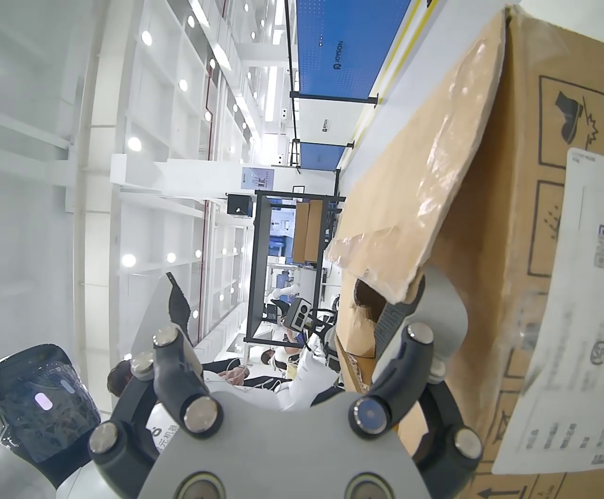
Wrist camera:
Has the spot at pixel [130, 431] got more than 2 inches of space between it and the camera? yes
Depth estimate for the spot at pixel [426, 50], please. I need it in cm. Along the camera's viewing axis, the spot at pixel [426, 50] is 160.6 centimeters out.
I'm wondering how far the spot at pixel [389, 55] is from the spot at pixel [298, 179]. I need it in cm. Going straight from the spot at pixel [298, 179] to the spot at pixel [389, 55] covers 273.2 centimeters.
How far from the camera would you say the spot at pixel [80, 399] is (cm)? From the lens, the spot at pixel [80, 399] is about 45.9 centimeters away.
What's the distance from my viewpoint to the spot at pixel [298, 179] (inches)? In camera coordinates, the spot at pixel [298, 179] has a depth of 184.7 inches.
